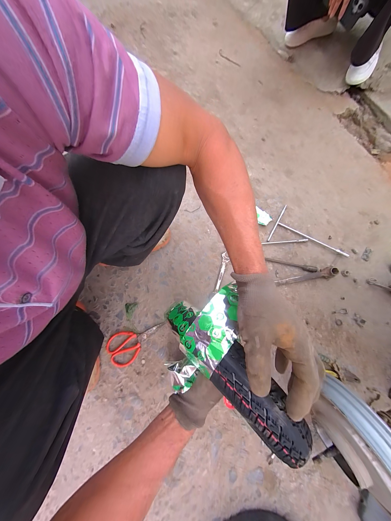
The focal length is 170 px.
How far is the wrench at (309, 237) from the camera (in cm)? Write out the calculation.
Opposite edges: (266, 239), (349, 256)
Real size parallel to the image plane ~ 32.9 cm
Size in the image = sqrt((349 - 266)**2 + (256 - 239)**2) = 85 px
Depth = focal length * real size / size in the image = 170 * 32.9 / 85 = 65.8 cm
